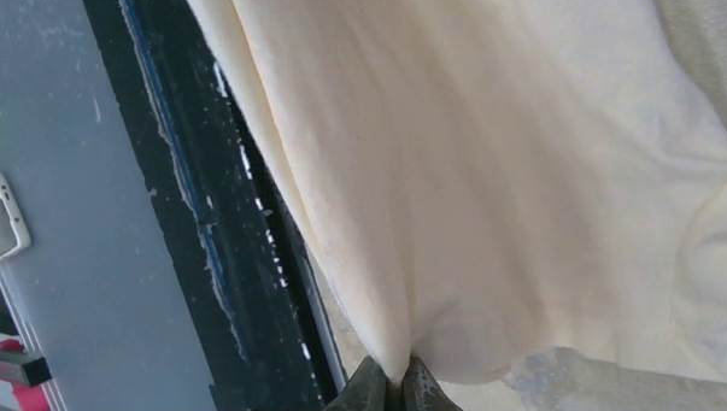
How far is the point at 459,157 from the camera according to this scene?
17.5 centimetres

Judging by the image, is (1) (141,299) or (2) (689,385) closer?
(2) (689,385)

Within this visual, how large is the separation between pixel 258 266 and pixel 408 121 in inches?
6.84

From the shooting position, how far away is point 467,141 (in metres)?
0.175

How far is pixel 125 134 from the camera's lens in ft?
1.201

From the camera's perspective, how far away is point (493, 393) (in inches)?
8.89

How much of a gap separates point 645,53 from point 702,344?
0.090 m

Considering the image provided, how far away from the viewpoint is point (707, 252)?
0.475ft

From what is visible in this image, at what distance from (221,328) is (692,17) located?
1.025ft

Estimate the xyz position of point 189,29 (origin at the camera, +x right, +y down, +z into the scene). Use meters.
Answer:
(-0.094, -0.095, 0.297)

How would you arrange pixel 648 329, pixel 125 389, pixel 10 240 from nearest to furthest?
pixel 648 329 < pixel 125 389 < pixel 10 240

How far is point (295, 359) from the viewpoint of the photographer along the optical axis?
314mm

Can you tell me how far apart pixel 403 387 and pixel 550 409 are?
0.130 metres

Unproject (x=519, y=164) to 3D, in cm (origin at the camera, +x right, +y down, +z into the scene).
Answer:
(5.2, -1.4, 17.3)

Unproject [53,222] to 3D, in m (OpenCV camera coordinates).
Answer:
(-0.284, 0.016, 0.502)

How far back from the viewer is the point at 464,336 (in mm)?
161

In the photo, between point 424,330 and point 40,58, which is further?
point 40,58

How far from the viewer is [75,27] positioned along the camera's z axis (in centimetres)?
37.2

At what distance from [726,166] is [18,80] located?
514 millimetres

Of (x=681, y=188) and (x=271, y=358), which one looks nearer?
(x=681, y=188)

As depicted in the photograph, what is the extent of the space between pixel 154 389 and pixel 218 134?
272 mm

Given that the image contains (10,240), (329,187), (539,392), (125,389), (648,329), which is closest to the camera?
(329,187)

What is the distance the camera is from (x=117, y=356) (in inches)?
19.54
